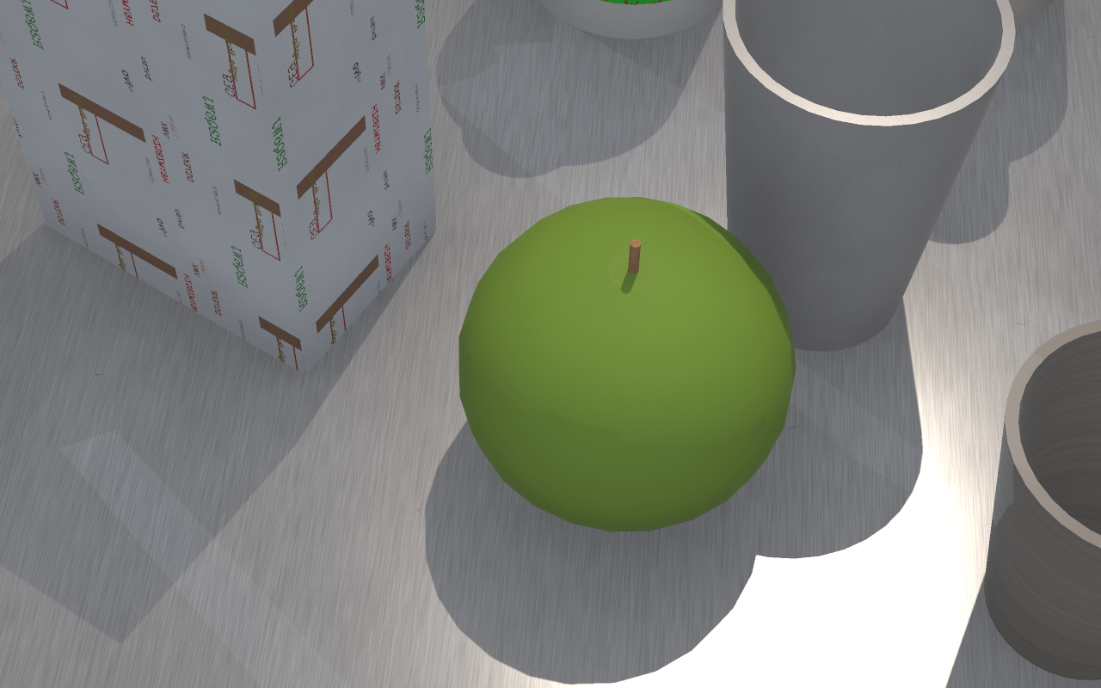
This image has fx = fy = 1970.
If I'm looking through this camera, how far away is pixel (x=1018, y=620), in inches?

It's roughly 18.9 in from the lens.

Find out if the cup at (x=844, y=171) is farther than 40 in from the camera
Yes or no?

no

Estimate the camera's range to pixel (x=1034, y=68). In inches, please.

Roughly 24.0 in.

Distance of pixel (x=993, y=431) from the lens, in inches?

Estimated at 20.9 in.

